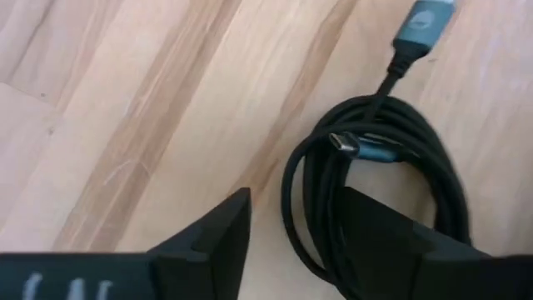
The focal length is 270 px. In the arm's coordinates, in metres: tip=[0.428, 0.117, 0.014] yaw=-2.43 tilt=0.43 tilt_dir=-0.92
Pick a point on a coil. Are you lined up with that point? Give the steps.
Coil: pixel (309, 200)
Going straight down, the gripper lands at: (293, 197)
Gap right in the picture ≈ 0.006 m
Gap up in the picture ≈ 0.000 m
Picture right, in the arm's axes = (cos(yaw), sin(yaw)) = (cos(-2.43), sin(-2.43)) = (-0.757, -0.653)
Picture up, in the arm's axes = (-sin(yaw), cos(yaw)) = (0.653, -0.757)
Move = gap right × picture right + gap up × picture up = 0.006 × (-0.757, -0.653) + 0.000 × (0.653, -0.757) = (-0.005, -0.004) m
Target = tip + move = (0.428, 0.117) + (-0.005, -0.004) = (0.423, 0.113) m
Length of the move = √((-0.005)² + (-0.004)²) = 0.006 m
Lined up (within 0.02 m)? 0.006 < 0.02, so yes
